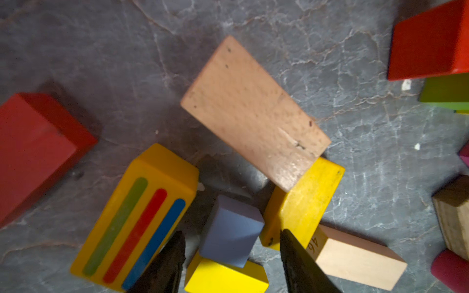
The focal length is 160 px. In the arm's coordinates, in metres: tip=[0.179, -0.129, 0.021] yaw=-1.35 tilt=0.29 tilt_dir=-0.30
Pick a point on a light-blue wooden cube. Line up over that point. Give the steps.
Light-blue wooden cube: at (235, 222)
Spot straight below the gripper: (232, 238)
Error right in the picture: about 0.000 m
Error up in the picture: about 0.011 m
Picture right, in the arm's axes = (cos(yaw), sin(yaw)) = (cos(-1.35), sin(-1.35)) = (0.219, -0.976)
Picture up, in the arm's axes = (-sin(yaw), cos(yaw)) = (0.976, 0.219)
Move = error right * picture right + error up * picture up = 0.000 * (0.219, -0.976) + 0.011 * (0.976, 0.219) = (0.011, 0.002) m
Goal = tip + move = (0.179, -0.129) + (0.011, 0.002) = (0.190, -0.127) m
Distance to move = sqrt(0.011^2 + 0.002^2) = 0.011 m
Lined up before moving (within 0.02 m)? 0.011 < 0.02, so yes
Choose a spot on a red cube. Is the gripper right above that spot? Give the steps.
Red cube: at (46, 141)
Spot straight below the gripper: (232, 238)
Error right in the picture: about -0.080 m
Error up in the picture: about 0.057 m
Picture right, in the arm's axes = (cos(yaw), sin(yaw)) = (cos(-1.35), sin(-1.35)) = (0.219, -0.976)
Picture up, in the arm's axes = (-sin(yaw), cos(yaw)) = (0.976, 0.219)
Move = error right * picture right + error up * picture up = -0.080 * (0.219, -0.976) + 0.057 * (0.976, 0.219) = (0.038, 0.091) m
Goal = tip + move = (0.179, -0.129) + (0.038, 0.091) = (0.217, -0.038) m
Distance to move = sqrt(0.038^2 + 0.091^2) = 0.099 m
Lined up (within 0.02 m)? 0.099 >= 0.02, so no
